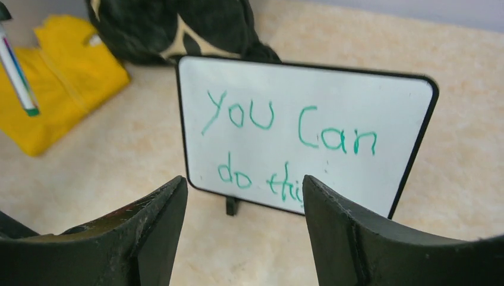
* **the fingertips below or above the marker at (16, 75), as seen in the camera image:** below
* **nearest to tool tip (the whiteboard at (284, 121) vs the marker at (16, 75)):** the whiteboard
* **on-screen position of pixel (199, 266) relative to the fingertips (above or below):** below
